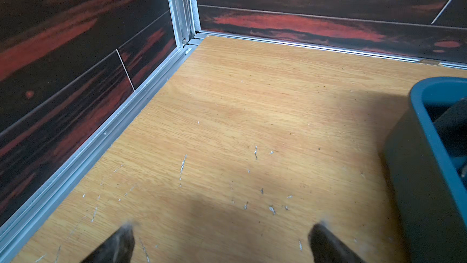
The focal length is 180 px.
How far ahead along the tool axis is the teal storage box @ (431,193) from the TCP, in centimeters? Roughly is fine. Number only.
4
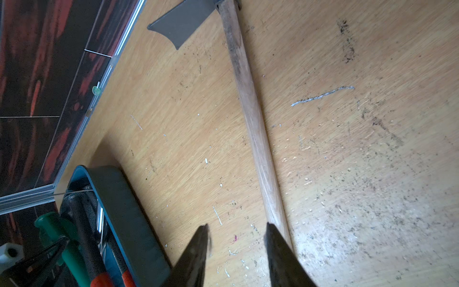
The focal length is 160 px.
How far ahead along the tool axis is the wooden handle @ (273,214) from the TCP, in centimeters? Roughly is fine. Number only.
8
